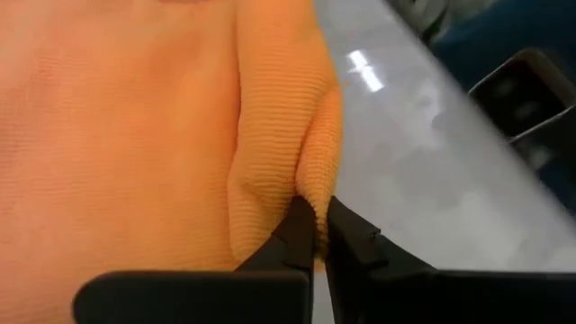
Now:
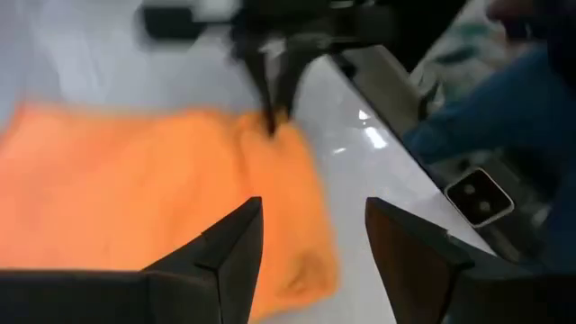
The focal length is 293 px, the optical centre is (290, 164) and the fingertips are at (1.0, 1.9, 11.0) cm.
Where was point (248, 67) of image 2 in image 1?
out of view
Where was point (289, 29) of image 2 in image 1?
out of view
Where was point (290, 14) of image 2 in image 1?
out of view
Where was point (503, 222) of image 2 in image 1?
[552, 133]
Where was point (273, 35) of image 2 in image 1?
out of view
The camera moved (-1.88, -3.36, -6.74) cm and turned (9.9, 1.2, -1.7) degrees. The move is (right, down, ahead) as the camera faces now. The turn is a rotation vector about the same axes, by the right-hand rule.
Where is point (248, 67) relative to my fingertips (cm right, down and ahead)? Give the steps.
In image 1: out of view, so can't triangulate
Estimated depth ~ 22.3 cm
Right of the camera = (x - centre x) * depth / focal length = (248 - 290) * 22.3 / 293 = -3.2 cm
Down from the camera = (y - centre y) * depth / focal length = (67 - 164) * 22.3 / 293 = -7.4 cm
From the fingertips = (right, down, depth) - fingertips = (-3.2, -7.4, 22.3) - (1.0, 1.9, 11.0) = (-4.2, -9.3, 11.3) cm
If I closed now, would that point be between the fingertips? no
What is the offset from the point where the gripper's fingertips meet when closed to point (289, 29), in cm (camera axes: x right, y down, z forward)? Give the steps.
In image 1: out of view, so can't triangulate
Estimated depth ~ 21.5 cm
Right of the camera = (x - centre x) * depth / focal length = (289 - 290) * 21.5 / 293 = -0.1 cm
Down from the camera = (y - centre y) * depth / focal length = (29 - 164) * 21.5 / 293 = -9.9 cm
From the fingertips = (right, down, depth) - fingertips = (-0.1, -9.9, 21.5) - (1.0, 1.9, 11.0) = (-1.1, -11.8, 10.5) cm
If I closed now, would that point be between the fingertips? no
